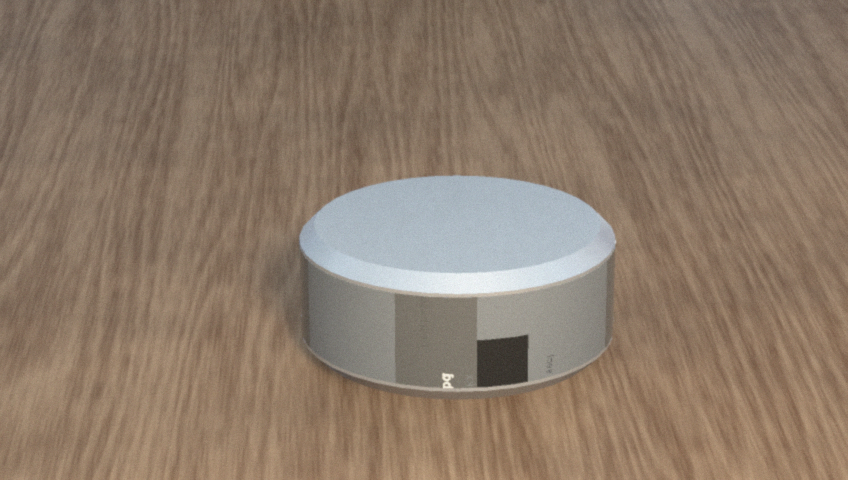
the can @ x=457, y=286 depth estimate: 23.4 inches
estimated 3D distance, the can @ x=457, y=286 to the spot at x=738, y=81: 12.3 inches
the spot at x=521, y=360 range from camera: 23.7 inches
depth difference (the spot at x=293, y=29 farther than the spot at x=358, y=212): 12.2 inches
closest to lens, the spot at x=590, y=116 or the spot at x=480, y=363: the spot at x=480, y=363
